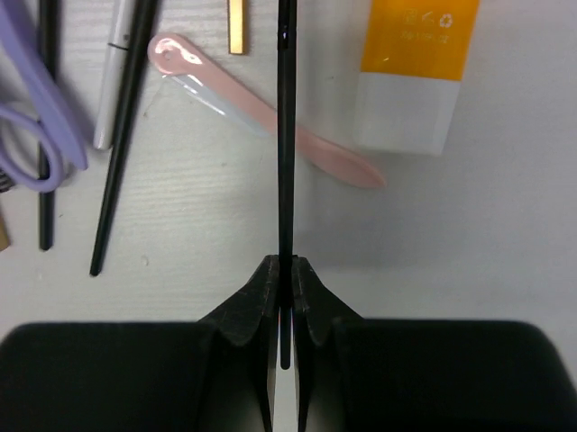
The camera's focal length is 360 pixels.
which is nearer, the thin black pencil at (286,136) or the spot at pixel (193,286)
the thin black pencil at (286,136)

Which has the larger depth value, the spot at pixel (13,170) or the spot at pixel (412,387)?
the spot at pixel (13,170)

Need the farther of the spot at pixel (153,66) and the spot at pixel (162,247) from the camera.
the spot at pixel (162,247)

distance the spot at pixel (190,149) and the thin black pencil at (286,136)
5.2cm

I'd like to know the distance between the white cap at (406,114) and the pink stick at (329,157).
3.4cm

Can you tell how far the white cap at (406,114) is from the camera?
12.5cm

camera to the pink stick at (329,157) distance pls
14.5cm

